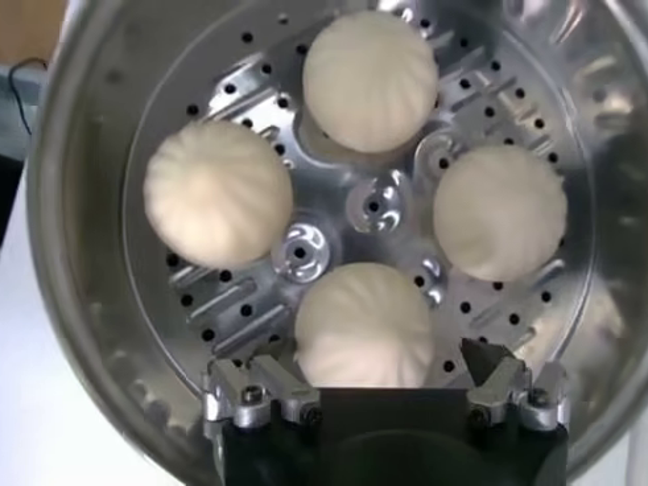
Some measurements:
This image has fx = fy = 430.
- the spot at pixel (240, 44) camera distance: 10.4 in
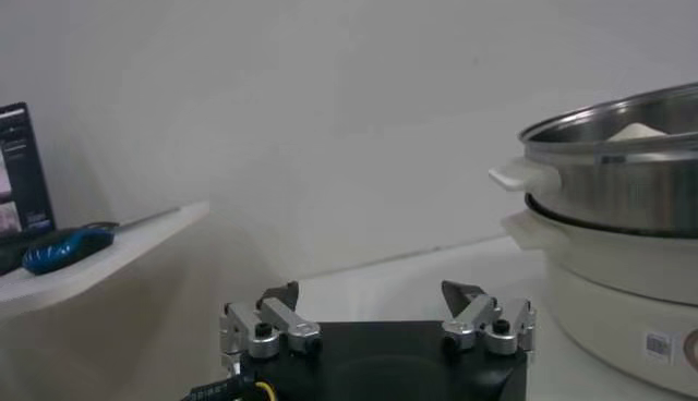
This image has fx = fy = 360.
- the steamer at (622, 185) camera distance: 10.3 in
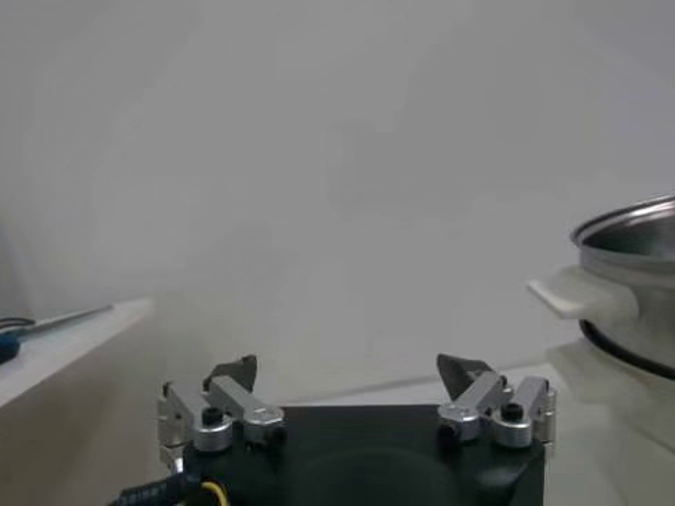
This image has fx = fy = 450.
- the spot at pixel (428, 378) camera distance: 26.0 in
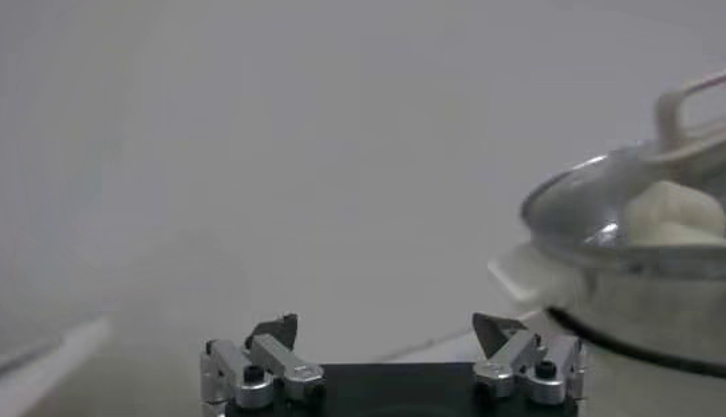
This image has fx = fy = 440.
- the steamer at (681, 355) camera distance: 9.1 in
